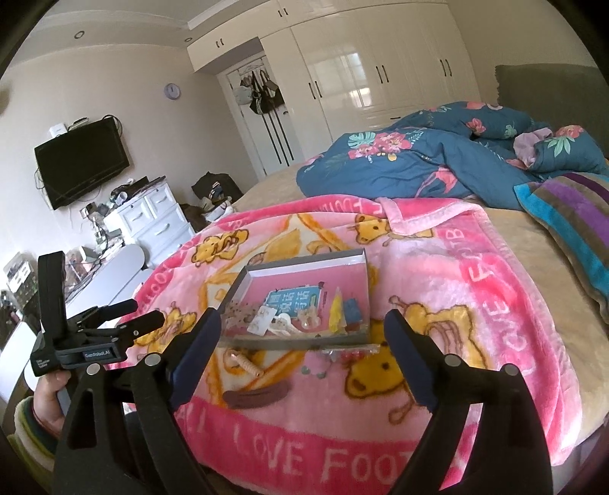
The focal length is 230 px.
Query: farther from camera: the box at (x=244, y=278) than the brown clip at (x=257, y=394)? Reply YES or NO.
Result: YES
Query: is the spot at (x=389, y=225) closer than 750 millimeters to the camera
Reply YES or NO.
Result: YES
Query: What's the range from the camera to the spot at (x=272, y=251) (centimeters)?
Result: Roughly 68.3 centimeters from the viewpoint.
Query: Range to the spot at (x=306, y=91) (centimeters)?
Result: Somewhere near 226.0 centimeters.
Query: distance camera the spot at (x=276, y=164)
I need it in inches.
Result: It's about 138.2 inches away.
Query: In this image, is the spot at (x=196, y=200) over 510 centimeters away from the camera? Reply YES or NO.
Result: NO
